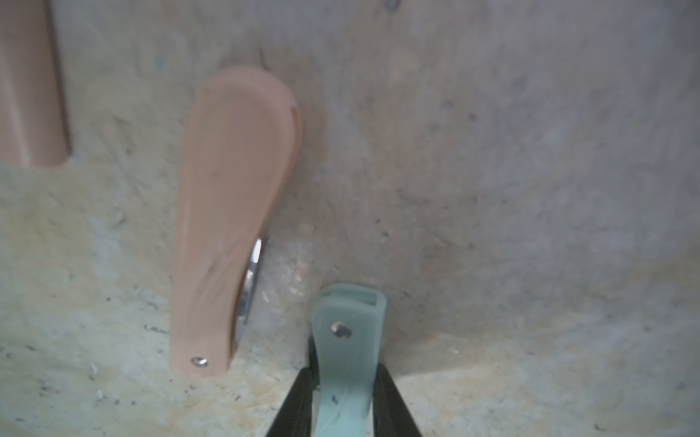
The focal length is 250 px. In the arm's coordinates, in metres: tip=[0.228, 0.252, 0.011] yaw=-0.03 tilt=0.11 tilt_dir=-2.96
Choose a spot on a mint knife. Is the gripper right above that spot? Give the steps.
Mint knife: pixel (349, 340)
Going straight down, the gripper lands at: (347, 369)
Error right in the picture ≈ 0.001 m
Error up in the picture ≈ 0.022 m
Picture right, in the arm's axes = (cos(yaw), sin(yaw)) = (cos(-0.03), sin(-0.03)) = (1.000, -0.030)
Picture up, in the arm's axes = (-sin(yaw), cos(yaw)) = (0.030, 1.000)
Move = error right · picture right + error up · picture up = 0.001 · (1.000, -0.030) + 0.022 · (0.030, 1.000) = (0.002, 0.022) m
Goal = tip + move = (0.228, 0.252) + (0.002, 0.022) = (0.230, 0.274) m
Distance to move = √(0.002² + 0.022²) = 0.022 m
Lined up (within 0.02 m)? 0.022 ≥ 0.02, so no
